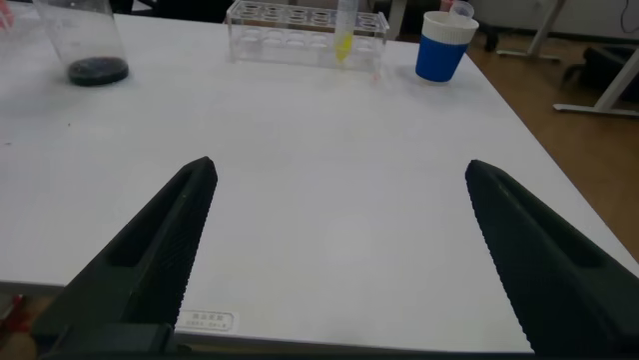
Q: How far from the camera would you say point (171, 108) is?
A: 39.9 centimetres.
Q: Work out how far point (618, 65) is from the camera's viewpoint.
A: 209.8 centimetres.
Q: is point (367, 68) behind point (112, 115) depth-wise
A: Yep.
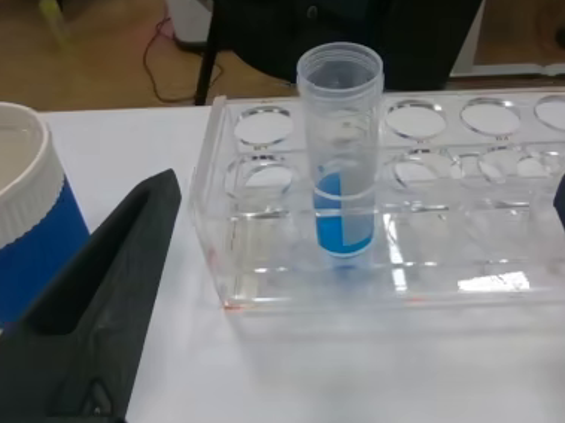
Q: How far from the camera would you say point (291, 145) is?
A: 22.2 centimetres.
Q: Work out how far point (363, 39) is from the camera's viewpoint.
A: 83.2 centimetres.
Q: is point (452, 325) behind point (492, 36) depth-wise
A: Nope.
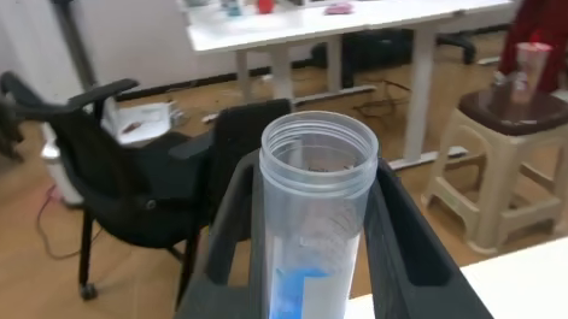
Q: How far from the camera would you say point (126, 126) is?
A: 180.1 centimetres.
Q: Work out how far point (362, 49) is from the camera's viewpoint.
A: 294.3 centimetres.
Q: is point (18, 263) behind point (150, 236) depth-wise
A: Yep.
